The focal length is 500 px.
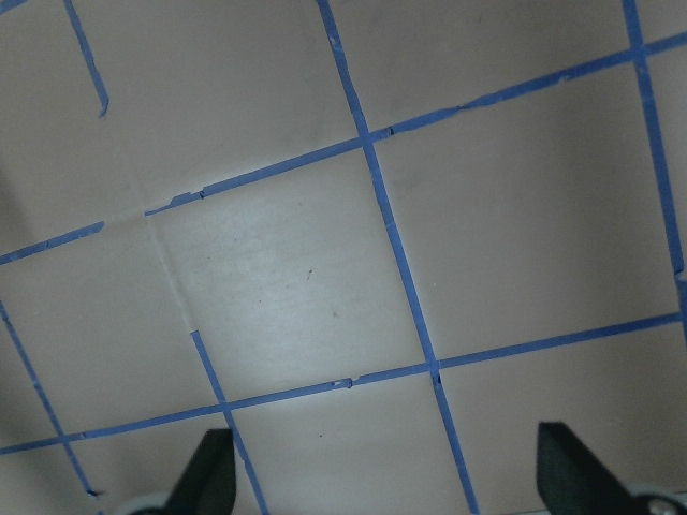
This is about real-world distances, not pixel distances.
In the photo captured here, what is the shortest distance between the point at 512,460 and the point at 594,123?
34.7cm

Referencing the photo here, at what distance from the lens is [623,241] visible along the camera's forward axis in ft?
1.47

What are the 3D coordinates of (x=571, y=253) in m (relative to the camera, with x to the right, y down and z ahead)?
(0.205, 0.000, 0.459)

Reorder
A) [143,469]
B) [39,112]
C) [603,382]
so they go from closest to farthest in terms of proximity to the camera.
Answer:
[603,382] → [39,112] → [143,469]

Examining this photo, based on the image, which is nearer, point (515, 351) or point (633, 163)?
point (633, 163)

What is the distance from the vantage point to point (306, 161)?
0.48 m

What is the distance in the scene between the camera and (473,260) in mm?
477

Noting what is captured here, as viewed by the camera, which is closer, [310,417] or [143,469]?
[310,417]

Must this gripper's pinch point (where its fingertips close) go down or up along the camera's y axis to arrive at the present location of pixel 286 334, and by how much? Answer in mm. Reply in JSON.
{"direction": "down", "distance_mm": 26}

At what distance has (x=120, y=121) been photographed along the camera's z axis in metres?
0.51

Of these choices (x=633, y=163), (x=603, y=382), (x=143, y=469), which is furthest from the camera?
(x=143, y=469)

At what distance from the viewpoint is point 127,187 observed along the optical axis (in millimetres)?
526

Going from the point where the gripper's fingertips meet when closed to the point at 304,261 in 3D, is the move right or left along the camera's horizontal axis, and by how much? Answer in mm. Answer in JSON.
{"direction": "left", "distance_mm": 58}

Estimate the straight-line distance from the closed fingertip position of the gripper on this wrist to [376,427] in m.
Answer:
0.41

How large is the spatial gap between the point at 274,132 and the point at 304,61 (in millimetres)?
71

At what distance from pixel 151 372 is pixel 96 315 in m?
0.09

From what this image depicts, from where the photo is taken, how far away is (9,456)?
66.1 centimetres

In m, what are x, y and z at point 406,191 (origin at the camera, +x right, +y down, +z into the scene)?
(0.054, -0.060, 0.472)

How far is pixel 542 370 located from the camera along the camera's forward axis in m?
0.49

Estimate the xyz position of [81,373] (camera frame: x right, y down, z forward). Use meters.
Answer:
(-0.326, 0.146, 0.601)

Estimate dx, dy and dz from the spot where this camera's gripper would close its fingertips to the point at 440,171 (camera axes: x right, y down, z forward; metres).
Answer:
(0.074, -0.137, 0.302)

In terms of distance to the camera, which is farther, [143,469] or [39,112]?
[143,469]

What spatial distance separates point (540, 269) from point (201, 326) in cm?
36.1

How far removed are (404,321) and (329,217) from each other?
13.0 centimetres

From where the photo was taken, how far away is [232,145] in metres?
0.49

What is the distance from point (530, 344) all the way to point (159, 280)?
1.303 ft

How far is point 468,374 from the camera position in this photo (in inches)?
20.00
